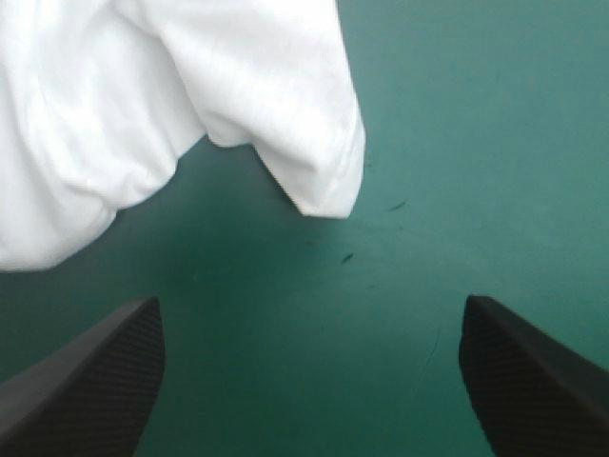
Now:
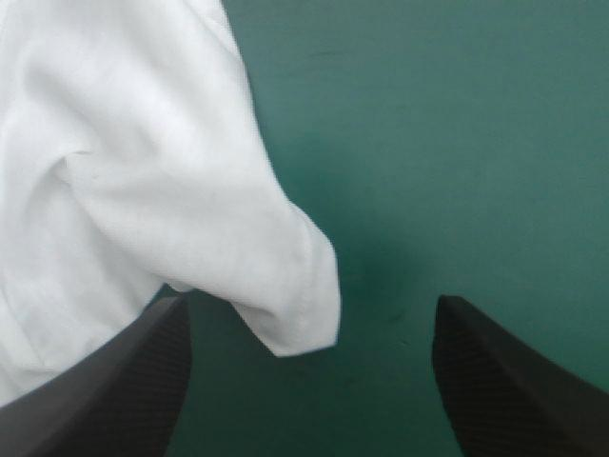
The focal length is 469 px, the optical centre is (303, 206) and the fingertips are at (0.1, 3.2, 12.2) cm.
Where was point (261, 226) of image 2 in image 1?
[322, 85]
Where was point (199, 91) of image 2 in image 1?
out of view
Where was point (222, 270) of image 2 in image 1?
[280, 118]
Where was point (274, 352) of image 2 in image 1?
[301, 210]
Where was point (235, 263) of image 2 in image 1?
[293, 114]
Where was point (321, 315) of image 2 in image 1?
[347, 183]
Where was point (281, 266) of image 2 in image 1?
[330, 127]
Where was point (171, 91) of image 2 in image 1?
out of view
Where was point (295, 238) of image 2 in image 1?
[346, 105]
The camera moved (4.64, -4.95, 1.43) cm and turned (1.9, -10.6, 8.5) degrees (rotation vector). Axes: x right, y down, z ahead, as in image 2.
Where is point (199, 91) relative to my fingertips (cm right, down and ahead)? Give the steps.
Same point in image 1: out of view, so can't triangulate
Estimated depth: about 17.3 cm
Right of the camera = (x - centre x) * depth / focal length = (199 - 303) * 17.3 / 469 = -3.8 cm
Down from the camera = (y - centre y) * depth / focal length = (91 - 206) * 17.3 / 469 = -4.2 cm
From the fingertips = (right, down, depth) - fingertips = (-3.8, -4.2, 17.3) - (0.1, 3.2, 12.2) = (-3.9, -7.4, 5.1) cm
Is that point where the fingertips would close? no
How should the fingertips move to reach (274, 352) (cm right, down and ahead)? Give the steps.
Same point in image 1: (301, 210)
Lens distortion: small
Without the rotation = (301, 210) rotated by (-1.9, 10.6, -8.5) degrees = (390, 219)
Parallax in y = 219 - 352 = -133 px
Pixels from centre = 219 - 206 = 13 px
Depth = (focal length * move down - pixels from centre * move ahead) / parallax = (469 * (-4.95) - 13 * 1.43) / (-133) = (-2321.55 - 18.59) / (-133) = -2340.14 / (-133) = 17.6 cm
Right of the camera = (x - centre x) * depth / focal length = (274 - 303) * 17.6 / 469 = -1.1 cm
Down from the camera = (y - centre y) * depth / focal length = (352 - 206) * 17.6 / 469 = 5.5 cm
From the fingertips = (right, down, depth) - fingertips = (-1.1, 5.5, 17.6) - (0.1, 3.2, 12.2) = (-1.2, 2.3, 5.4) cm
Is that point where the fingertips would close? no
